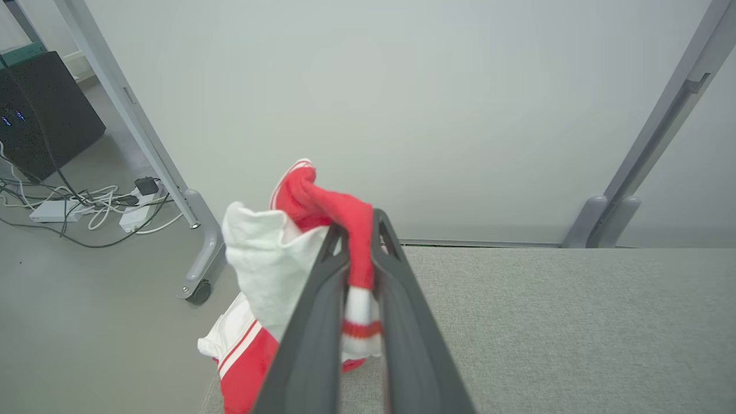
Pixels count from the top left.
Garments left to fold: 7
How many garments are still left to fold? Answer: There are 7 garments left to fold.
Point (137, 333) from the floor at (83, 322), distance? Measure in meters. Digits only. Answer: 0.178
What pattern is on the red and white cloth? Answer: Stripes
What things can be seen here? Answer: There is a gripper, some red and white fabric, a grey surface, a pale panel on a wheeled frame, cables, power strips and a black box-shaped device.
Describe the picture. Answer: A dark gripper holds up a piece of red and white cloth over a grey surface, with a pale panel behind it and tangled cables on the floor to the left.
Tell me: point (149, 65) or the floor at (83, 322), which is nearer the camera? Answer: point (149, 65)
